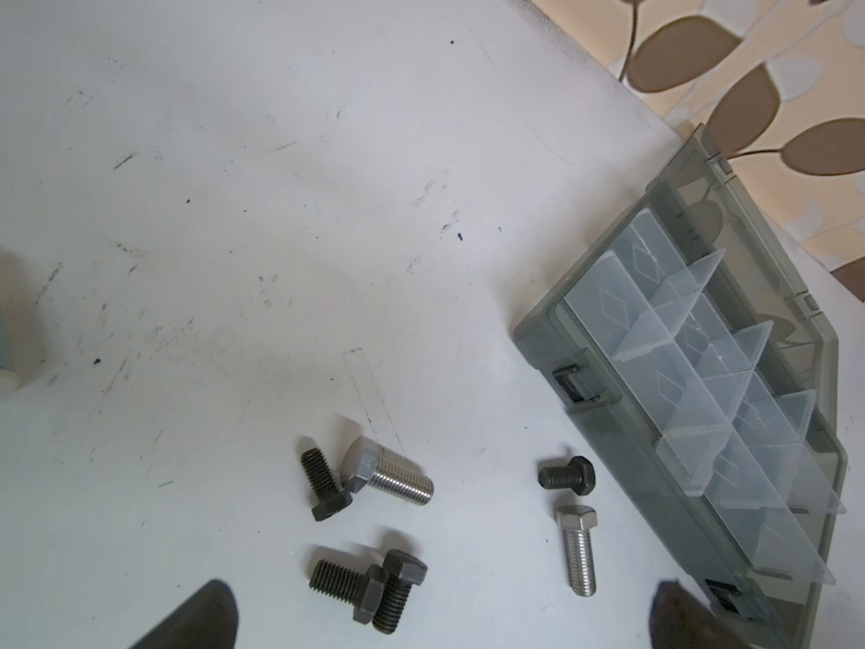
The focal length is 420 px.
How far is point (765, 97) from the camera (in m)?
0.454
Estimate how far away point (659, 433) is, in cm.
34.1
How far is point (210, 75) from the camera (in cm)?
24.1
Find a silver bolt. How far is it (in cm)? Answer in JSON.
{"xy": [577, 518], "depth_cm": 26.8}
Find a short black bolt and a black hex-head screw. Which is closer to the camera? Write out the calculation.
Short black bolt: at (573, 476), depth ~ 27.6 cm
Black hex-head screw: at (336, 580), depth ~ 20.1 cm
Depths: 20.1 < 27.6
Closer to the camera: black hex-head screw
